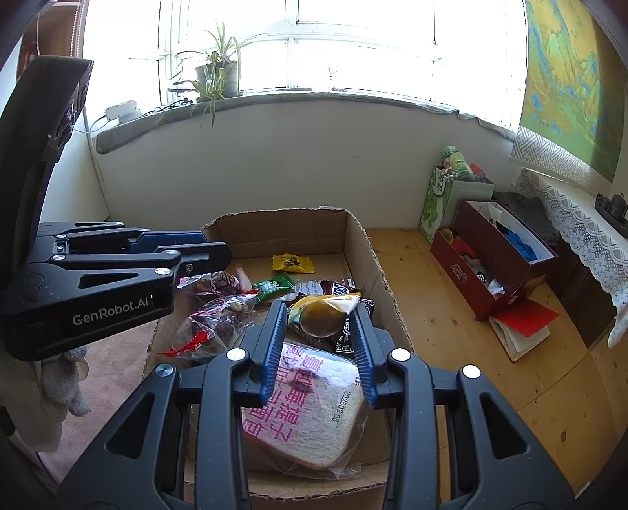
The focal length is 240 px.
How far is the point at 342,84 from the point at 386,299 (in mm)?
1351

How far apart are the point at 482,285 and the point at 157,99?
68.16 inches

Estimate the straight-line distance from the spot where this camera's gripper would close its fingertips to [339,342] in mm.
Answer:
59

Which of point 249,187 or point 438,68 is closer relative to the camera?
point 249,187

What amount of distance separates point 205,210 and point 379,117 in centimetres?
61.0

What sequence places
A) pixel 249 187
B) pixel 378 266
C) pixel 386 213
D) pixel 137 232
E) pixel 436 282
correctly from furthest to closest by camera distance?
pixel 386 213, pixel 249 187, pixel 436 282, pixel 378 266, pixel 137 232

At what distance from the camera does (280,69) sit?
3.486 ft

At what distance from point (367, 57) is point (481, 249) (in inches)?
46.92

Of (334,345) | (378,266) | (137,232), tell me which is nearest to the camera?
(137,232)

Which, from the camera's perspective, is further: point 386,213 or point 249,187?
point 386,213

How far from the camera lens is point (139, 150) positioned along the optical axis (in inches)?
22.54

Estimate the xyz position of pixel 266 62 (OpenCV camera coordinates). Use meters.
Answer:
(-0.271, -1.023, 1.027)

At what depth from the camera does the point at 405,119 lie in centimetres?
60.0

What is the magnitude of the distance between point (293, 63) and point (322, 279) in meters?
1.300

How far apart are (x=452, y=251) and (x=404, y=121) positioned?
40.1 cm

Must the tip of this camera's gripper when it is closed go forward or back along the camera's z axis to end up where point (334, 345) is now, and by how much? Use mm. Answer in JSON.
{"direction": "forward", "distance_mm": 44}

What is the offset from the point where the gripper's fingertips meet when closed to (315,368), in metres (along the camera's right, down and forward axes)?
(-0.001, 0.042, 0.016)

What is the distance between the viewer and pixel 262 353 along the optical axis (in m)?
0.077

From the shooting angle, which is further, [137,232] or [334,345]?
[334,345]

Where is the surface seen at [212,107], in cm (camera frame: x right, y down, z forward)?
(-24.8, -33.7, 47.2)

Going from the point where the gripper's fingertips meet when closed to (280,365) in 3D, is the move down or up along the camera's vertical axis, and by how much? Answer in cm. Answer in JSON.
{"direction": "down", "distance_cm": 4.2}

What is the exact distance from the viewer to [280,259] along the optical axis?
28.1 centimetres

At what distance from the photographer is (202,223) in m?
0.755

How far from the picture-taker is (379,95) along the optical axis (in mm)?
566

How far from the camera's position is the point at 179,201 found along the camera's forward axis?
0.698 m

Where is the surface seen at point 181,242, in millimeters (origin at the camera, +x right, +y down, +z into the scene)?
(-94, -4, 152)

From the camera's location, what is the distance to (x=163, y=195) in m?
0.676
